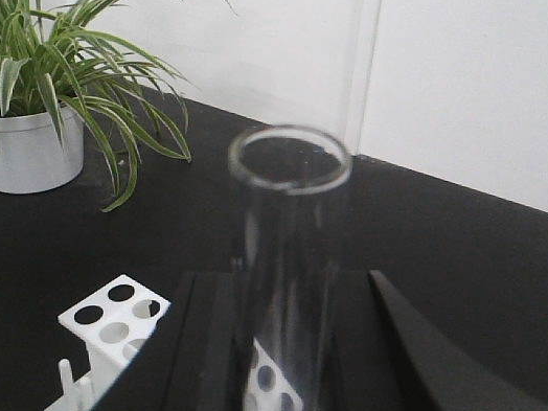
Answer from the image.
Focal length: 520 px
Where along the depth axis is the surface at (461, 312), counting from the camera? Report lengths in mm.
609 mm or so.

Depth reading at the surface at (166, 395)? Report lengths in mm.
82 mm or so.

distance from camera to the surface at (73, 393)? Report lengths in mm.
It's 456 mm away.

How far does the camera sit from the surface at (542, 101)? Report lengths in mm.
Somewhere near 727 mm.

